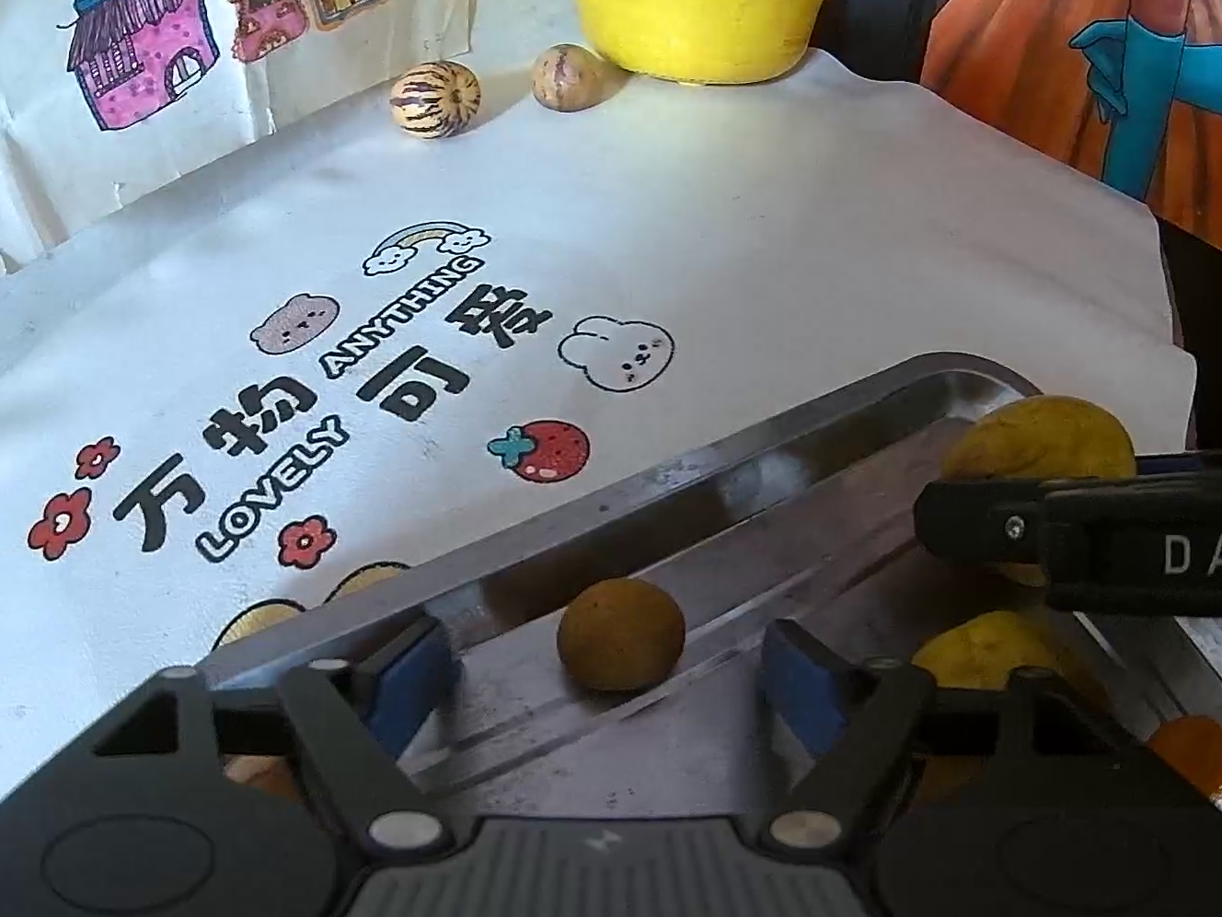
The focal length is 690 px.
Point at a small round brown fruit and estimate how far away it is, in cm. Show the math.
Location: (618, 634)
Edges: (557, 646), (686, 628)
Size in pixels = √((686 - 557)² + (646 - 628)²) = 130 px
Real size ≈ 3.1 cm
Depth = focal length · real size / size in pixels = 690 · 3.1 / 130 = 16.5 cm
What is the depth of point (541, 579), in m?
0.174
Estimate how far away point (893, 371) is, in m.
0.219
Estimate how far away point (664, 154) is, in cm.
35.5
